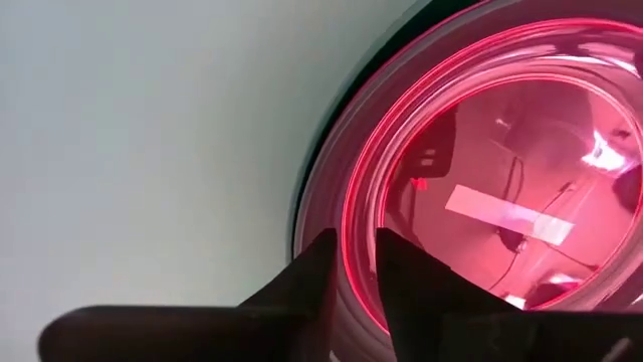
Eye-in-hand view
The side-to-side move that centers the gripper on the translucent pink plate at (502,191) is 66 mm right.
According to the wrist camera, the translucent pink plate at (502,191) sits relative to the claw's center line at 5 mm up.
